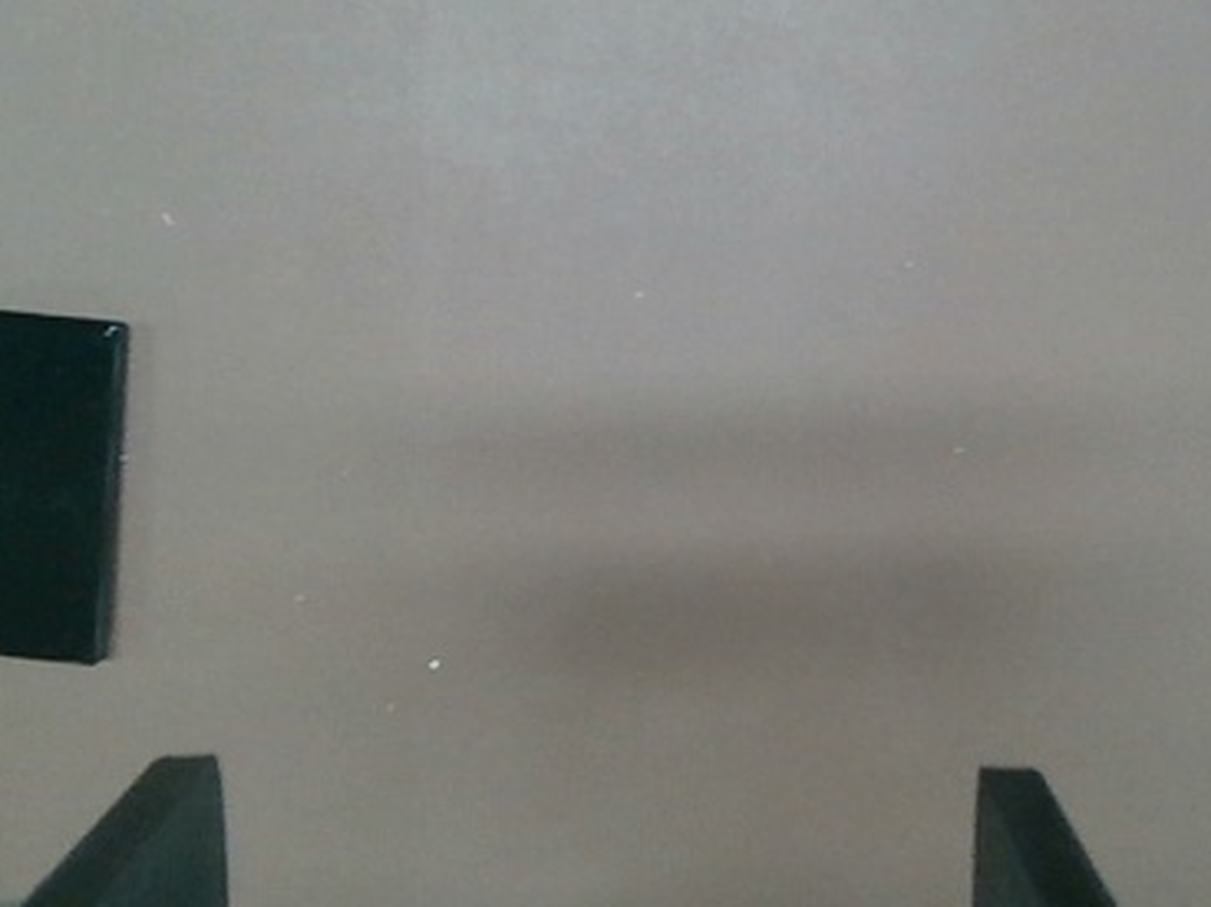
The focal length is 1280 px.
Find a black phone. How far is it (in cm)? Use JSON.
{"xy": [41, 384], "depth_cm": 56.6}
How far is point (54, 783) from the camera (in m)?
0.594
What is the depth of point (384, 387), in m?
0.573
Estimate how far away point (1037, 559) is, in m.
0.580
